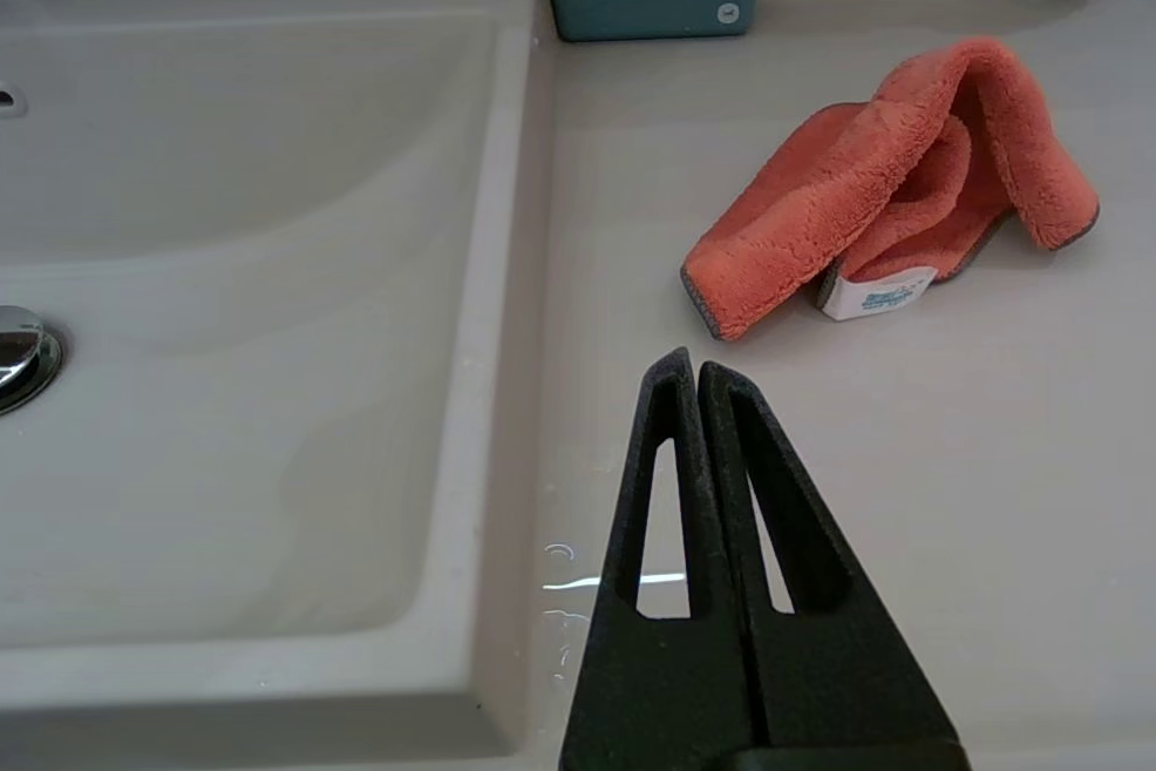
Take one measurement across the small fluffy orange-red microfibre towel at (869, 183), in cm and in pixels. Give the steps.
Physical size ≈ 14.3 cm
Edge pixels: (709, 229), (1053, 132)
Size in pixels = √((1053 - 709)² + (229 - 132)²) = 357 px
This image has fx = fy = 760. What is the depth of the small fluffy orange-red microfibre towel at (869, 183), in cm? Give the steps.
Distance = focal length · physical size / size in pixels = 760 · 14.3 / 357 = 30.4 cm
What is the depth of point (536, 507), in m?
0.286
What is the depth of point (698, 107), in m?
0.433
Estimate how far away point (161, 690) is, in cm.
18.2
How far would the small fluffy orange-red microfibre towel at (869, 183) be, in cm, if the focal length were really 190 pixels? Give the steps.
Distance = focal length · physical size / size in pixels = 190 · 14.3 / 357 = 7.6 cm
